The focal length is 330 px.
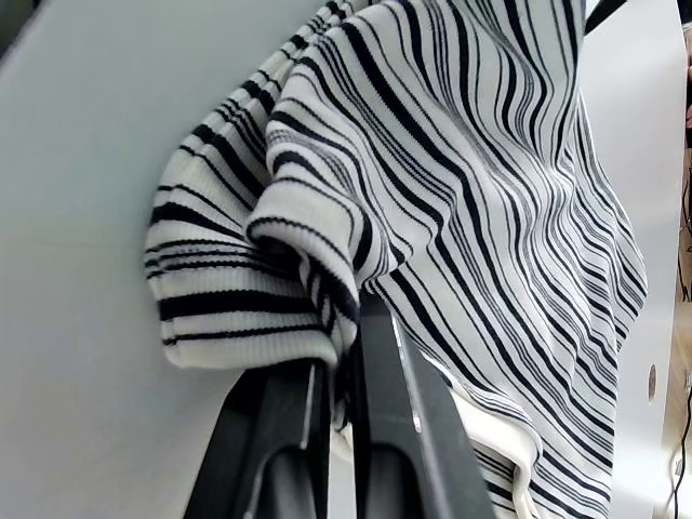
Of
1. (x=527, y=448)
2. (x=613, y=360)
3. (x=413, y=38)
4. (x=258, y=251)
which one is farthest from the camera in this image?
(x=613, y=360)

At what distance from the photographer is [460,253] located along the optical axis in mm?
122

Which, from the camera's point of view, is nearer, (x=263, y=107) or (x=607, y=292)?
(x=263, y=107)

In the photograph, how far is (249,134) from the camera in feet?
0.262

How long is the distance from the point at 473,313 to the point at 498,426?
4.6 cm

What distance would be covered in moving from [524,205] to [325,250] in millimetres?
119

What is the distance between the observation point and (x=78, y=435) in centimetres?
7.2

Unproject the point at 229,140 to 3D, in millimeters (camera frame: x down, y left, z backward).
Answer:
(-32, 27, -77)

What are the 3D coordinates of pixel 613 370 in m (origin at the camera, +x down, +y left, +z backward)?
(0.055, -0.160, -0.195)

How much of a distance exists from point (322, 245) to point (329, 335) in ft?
0.058

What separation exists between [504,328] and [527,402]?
3.9 centimetres

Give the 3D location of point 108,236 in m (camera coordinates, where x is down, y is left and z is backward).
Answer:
(-0.009, 0.051, -0.071)

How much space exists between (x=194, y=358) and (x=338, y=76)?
8.0cm

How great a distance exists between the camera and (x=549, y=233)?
16.3 centimetres

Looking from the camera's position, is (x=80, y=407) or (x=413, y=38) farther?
(x=413, y=38)

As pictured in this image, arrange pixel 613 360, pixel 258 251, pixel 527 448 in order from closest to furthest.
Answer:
pixel 258 251, pixel 527 448, pixel 613 360

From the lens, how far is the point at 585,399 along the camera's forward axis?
17.7 centimetres

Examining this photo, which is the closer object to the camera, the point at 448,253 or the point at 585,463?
the point at 448,253

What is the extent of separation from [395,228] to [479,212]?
1.74 inches

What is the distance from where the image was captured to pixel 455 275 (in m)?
0.122

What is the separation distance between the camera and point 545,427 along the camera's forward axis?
0.513ft

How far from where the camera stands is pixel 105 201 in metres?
0.071

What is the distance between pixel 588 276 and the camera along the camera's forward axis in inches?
7.53
